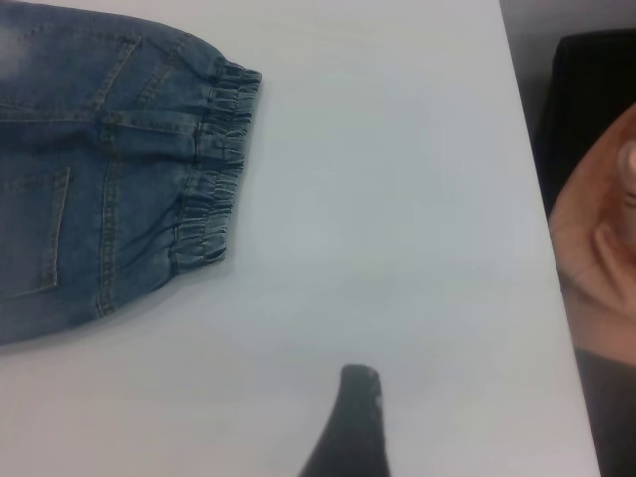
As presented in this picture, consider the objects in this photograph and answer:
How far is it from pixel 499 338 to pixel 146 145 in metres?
0.324

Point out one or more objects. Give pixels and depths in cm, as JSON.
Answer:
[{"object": "waistband", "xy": [214, 170], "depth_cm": 50.6}]

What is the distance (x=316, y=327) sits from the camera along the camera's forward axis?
44.8 centimetres

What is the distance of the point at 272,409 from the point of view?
41.6 cm

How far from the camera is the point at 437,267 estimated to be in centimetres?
47.6

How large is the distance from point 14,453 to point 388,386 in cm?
25.2

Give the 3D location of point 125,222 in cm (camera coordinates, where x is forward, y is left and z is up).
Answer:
(47.3, 14.6, 1.7)

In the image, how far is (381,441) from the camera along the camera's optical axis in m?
0.405

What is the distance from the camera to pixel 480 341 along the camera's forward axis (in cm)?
44.5

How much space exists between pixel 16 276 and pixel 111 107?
167 millimetres

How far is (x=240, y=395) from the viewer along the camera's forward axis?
420mm

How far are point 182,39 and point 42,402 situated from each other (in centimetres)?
34.2

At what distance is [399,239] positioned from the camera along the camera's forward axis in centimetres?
48.9

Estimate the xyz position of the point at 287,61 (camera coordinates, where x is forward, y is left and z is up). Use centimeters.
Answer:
(60.1, 2.5, 18.1)

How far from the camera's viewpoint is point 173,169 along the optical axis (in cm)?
50.1
